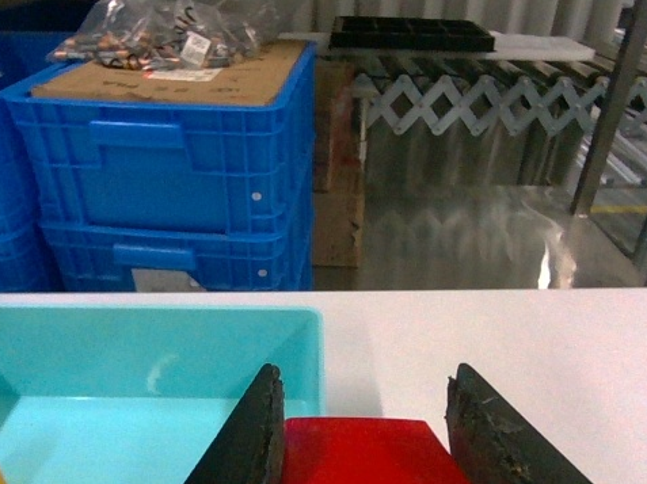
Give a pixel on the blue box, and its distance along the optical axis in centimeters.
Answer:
(311, 342), 43.9 centimeters

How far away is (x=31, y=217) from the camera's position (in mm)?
677

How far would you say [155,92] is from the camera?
67.7cm

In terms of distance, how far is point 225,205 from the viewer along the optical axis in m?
0.650

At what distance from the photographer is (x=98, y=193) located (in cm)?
65.5

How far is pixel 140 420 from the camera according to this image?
459 millimetres

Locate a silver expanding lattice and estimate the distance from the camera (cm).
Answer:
(480,102), 155.9 cm

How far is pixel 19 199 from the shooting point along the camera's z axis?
25.84 inches

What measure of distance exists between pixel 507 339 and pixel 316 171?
58.5cm

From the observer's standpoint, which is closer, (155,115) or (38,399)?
(38,399)

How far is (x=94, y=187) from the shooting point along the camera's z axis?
0.651 m

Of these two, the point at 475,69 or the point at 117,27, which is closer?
the point at 117,27

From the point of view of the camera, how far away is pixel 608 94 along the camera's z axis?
4.249 feet

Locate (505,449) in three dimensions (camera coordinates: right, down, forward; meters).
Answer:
(0.025, 0.028, 0.073)

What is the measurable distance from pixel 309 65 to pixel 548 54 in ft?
3.597

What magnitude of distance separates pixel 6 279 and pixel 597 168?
1.299 meters

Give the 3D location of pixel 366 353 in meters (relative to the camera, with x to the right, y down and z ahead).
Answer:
(0.043, 0.114, 0.552)

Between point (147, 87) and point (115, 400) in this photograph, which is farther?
point (147, 87)

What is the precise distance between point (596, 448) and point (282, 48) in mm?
722
